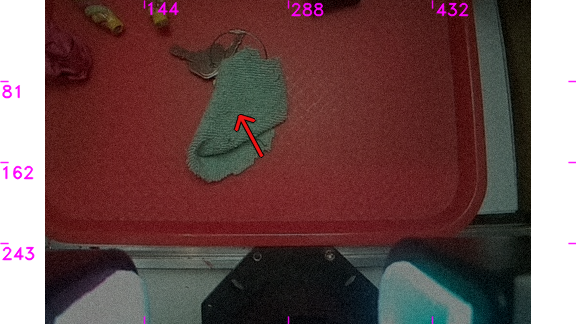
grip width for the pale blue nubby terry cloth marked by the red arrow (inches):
2.6
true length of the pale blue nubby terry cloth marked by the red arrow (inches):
4.8
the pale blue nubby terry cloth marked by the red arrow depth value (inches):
11.5
